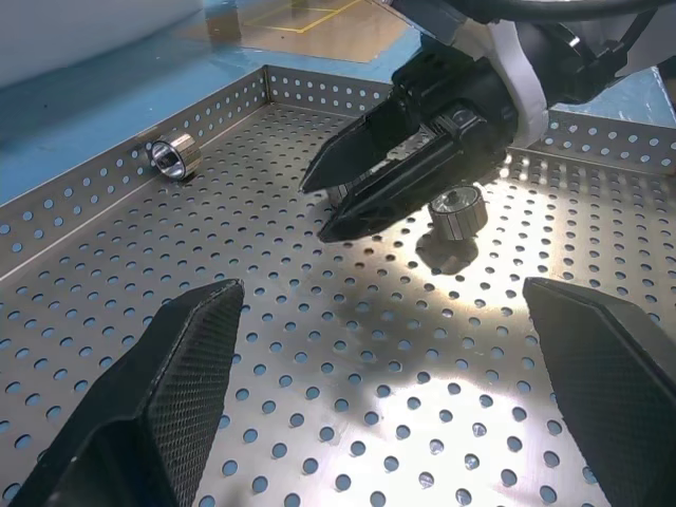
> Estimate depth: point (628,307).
I'd say 7.5 cm.
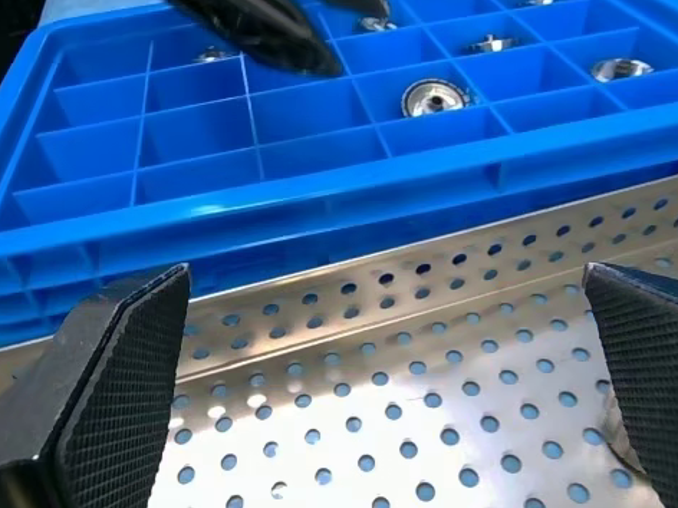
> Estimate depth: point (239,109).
I'd say 28.3 cm.
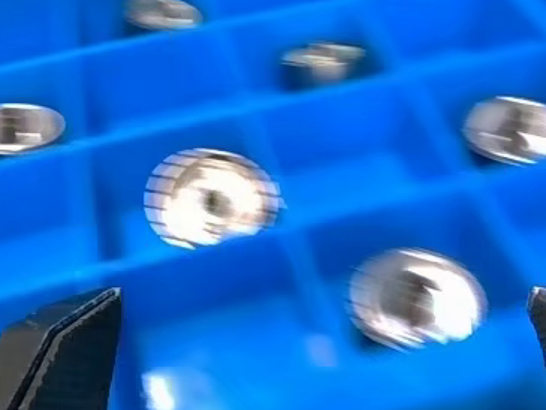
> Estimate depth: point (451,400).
I'd say 11.9 cm.
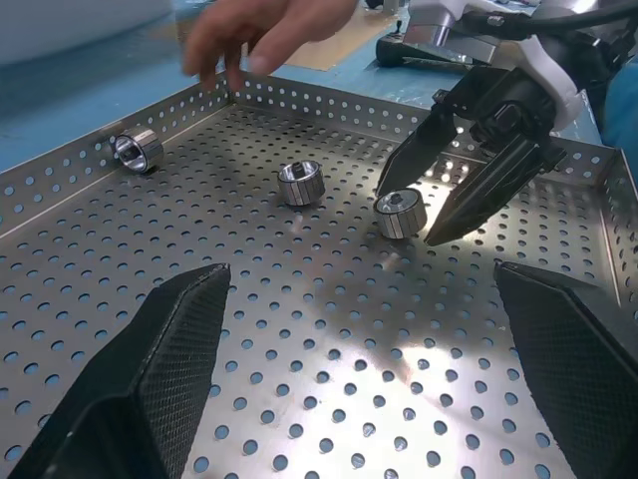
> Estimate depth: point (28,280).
I'd say 23.7 cm.
